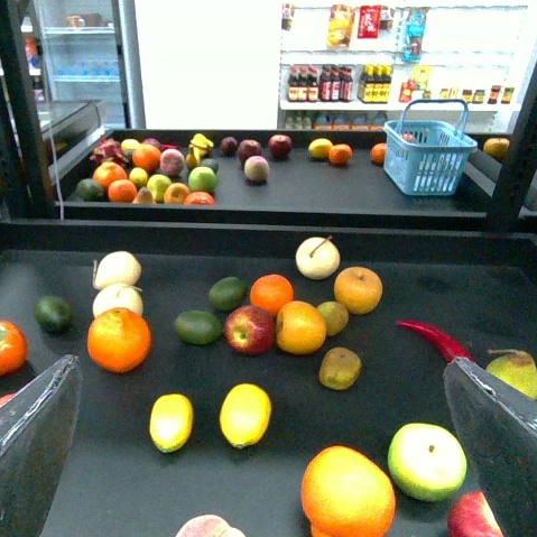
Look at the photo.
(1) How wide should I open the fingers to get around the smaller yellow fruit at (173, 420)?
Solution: It measures about 5.7 centimeters.
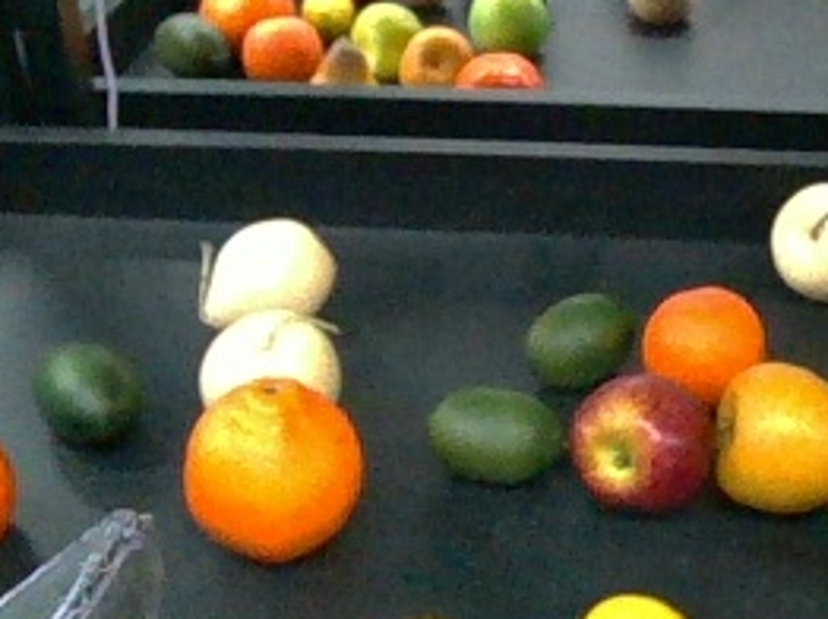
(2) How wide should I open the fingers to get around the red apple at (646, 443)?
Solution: It measures about 8.1 centimeters.
